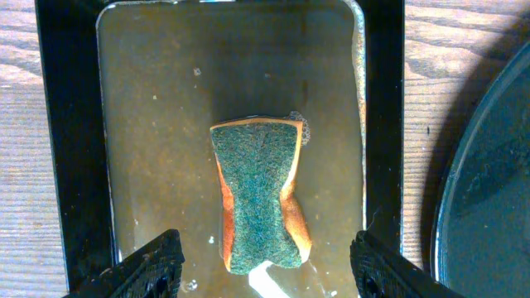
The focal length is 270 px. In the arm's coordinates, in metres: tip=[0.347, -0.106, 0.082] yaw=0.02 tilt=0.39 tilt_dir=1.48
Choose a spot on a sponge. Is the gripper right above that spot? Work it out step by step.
Sponge: pixel (258, 194)
Going straight down, the gripper lands at: (260, 203)
Offset right in the picture ≈ -0.002 m
Offset up in the picture ≈ 0.005 m
Picture right, in the arm's axes = (cos(yaw), sin(yaw)) = (cos(0.02), sin(0.02)) = (1.000, 0.020)
Picture up, in the arm's axes = (-sin(yaw), cos(yaw)) = (-0.020, 1.000)
Move = offset right × picture right + offset up × picture up = -0.002 × (1.000, 0.020) + 0.005 × (-0.020, 1.000) = (-0.002, 0.005) m
New position = tip + move = (0.347, -0.106) + (-0.002, 0.005) = (0.345, -0.101) m
Length of the move = √((-0.002)² + 0.005²) = 0.005 m
Lined up (within 0.02 m)? 0.005 < 0.02, so yes
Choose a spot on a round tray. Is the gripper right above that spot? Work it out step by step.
Round tray: pixel (489, 182)
Going straight down, the gripper lands at: (260, 203)
Offset right in the picture ≈ 0.157 m
Offset up in the picture ≈ 0.008 m
Picture right, in the arm's axes = (cos(yaw), sin(yaw)) = (cos(0.02), sin(0.02)) = (1.000, 0.020)
Picture up, in the arm's axes = (-sin(yaw), cos(yaw)) = (-0.020, 1.000)
Move = offset right × picture right + offset up × picture up = 0.157 × (1.000, 0.020) + 0.008 × (-0.020, 1.000) = (0.157, 0.011) m
New position = tip + move = (0.347, -0.106) + (0.157, 0.011) = (0.504, -0.095) m
Length of the move = √(0.157² + 0.011²) = 0.157 m
Lined up (within 0.02 m)? 0.157 ≥ 0.02, so no
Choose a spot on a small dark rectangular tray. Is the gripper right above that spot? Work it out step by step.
Small dark rectangular tray: pixel (66, 165)
Going straight down, the gripper lands at: (260, 203)
Offset right in the picture ≈ -0.106 m
Offset up in the picture ≈ 0.021 m
Picture right, in the arm's axes = (cos(yaw), sin(yaw)) = (cos(0.02), sin(0.02)) = (1.000, 0.020)
Picture up, in the arm's axes = (-sin(yaw), cos(yaw)) = (-0.020, 1.000)
Move = offset right × picture right + offset up × picture up = -0.106 × (1.000, 0.020) + 0.021 × (-0.020, 1.000) = (-0.106, 0.019) m
New position = tip + move = (0.347, -0.106) + (-0.106, 0.019) = (0.241, -0.087) m
Length of the move = √((-0.106)² + 0.019²) = 0.108 m
Lined up (within 0.02 m)? 0.108 ≥ 0.02, so no
